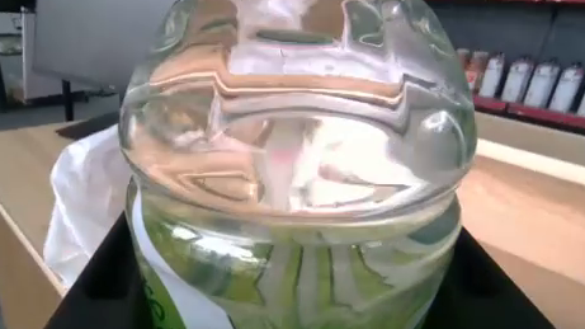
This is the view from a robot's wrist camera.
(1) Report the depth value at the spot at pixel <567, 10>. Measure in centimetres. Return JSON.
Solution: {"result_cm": 191}
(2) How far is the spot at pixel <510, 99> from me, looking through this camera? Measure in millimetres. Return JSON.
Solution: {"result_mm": 1941}
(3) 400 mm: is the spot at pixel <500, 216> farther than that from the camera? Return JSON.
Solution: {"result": true}
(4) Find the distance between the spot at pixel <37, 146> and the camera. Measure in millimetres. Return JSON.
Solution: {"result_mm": 841}
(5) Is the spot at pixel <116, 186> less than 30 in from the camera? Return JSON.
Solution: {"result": true}
